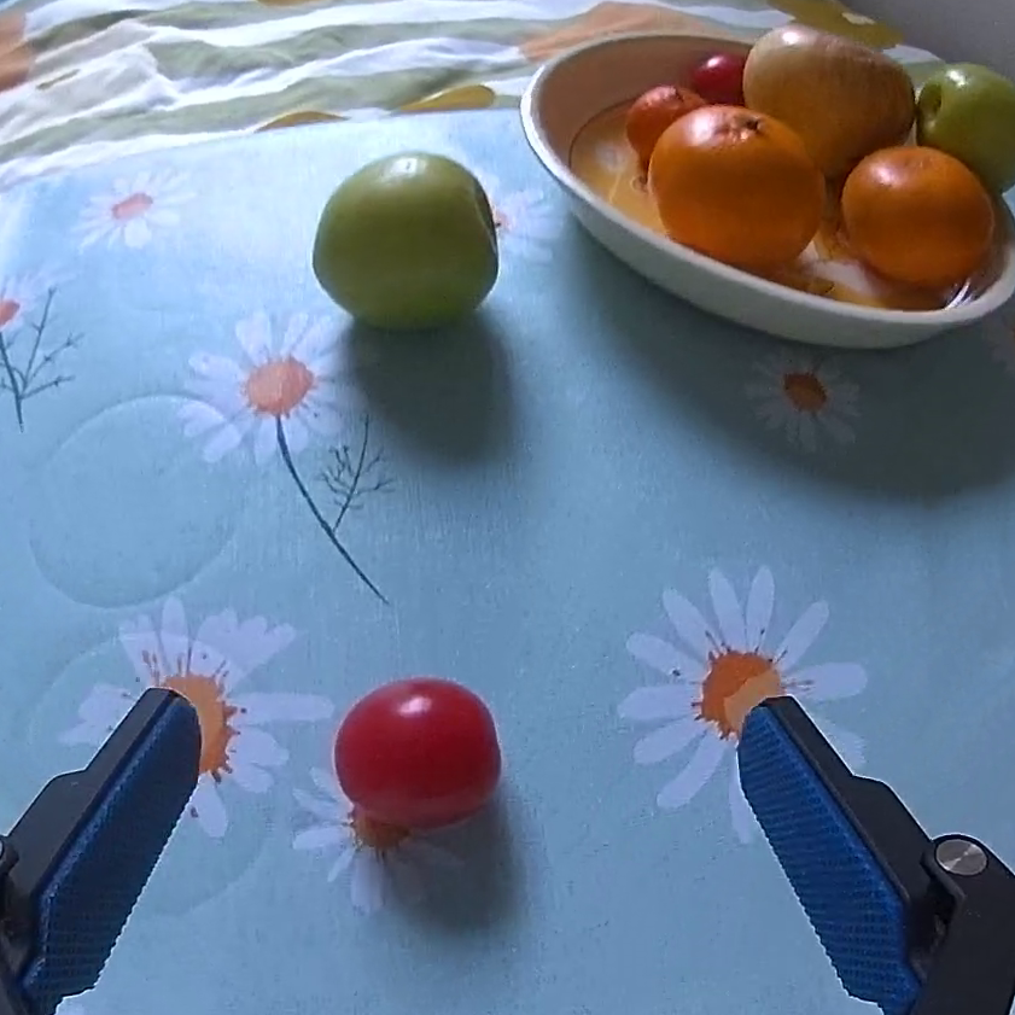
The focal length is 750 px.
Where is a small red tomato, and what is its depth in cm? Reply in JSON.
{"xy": [419, 751], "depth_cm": 13.6}
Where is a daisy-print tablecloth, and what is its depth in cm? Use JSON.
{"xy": [600, 968], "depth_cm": 13.2}
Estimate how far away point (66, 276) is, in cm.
24.8
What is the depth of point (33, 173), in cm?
61.7
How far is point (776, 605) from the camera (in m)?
0.18
